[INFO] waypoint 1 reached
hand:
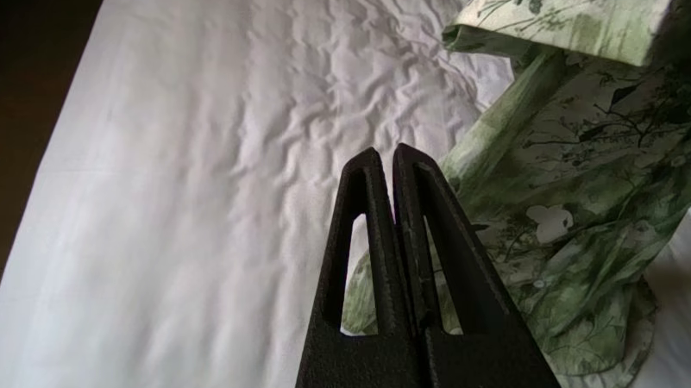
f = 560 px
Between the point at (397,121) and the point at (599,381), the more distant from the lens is the point at (397,121).
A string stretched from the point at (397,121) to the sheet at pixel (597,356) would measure 0.415 m.
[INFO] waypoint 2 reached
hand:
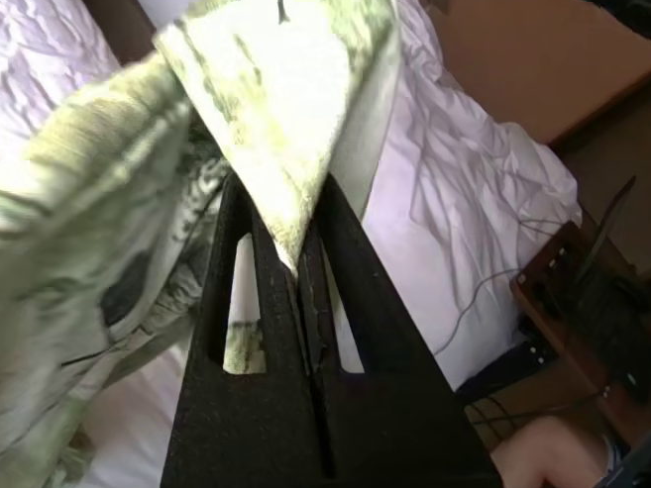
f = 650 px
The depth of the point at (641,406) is 1.288 m.
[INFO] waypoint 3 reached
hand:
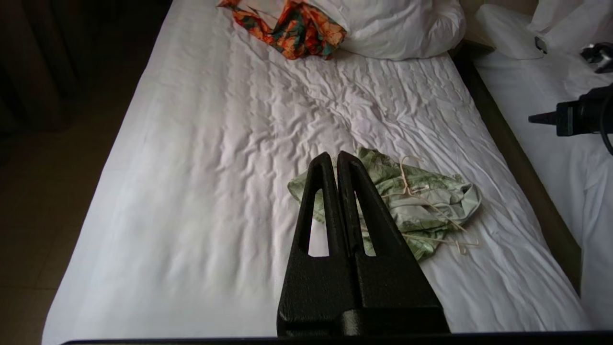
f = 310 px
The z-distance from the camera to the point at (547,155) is 1.452 m.
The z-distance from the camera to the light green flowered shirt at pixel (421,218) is 0.737 m.
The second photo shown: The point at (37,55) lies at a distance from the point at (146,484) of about 0.672 m.
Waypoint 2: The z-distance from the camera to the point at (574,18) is 2.607 m.
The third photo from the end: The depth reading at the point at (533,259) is 0.565 m.
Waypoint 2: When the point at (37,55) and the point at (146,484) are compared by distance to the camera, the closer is the point at (146,484).
